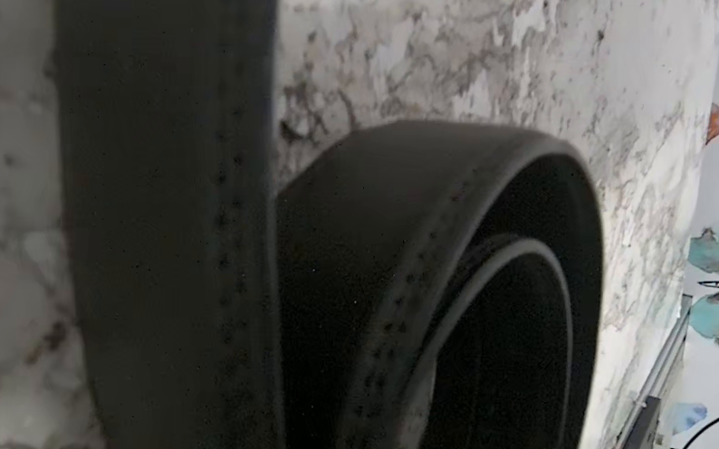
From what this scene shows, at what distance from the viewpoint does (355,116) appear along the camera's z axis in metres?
0.121

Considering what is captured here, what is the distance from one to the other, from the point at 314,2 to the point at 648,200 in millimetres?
339

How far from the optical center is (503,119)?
0.594ft

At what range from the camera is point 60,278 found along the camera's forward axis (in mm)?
74

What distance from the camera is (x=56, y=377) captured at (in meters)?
0.075

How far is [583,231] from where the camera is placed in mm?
140

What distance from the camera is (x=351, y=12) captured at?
0.116m

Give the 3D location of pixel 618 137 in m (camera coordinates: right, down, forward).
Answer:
(0.125, -0.038, 0.302)

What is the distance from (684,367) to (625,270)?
0.419 metres

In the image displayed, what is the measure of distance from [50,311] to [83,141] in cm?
2.1

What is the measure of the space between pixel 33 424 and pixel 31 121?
0.035 metres

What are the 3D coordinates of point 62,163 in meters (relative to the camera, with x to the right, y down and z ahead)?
(-0.036, -0.007, 0.072)

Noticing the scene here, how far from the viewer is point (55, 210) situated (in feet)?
0.240

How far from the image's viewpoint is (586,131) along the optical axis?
0.253m

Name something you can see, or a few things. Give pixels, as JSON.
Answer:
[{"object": "coil", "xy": [445, 291]}]
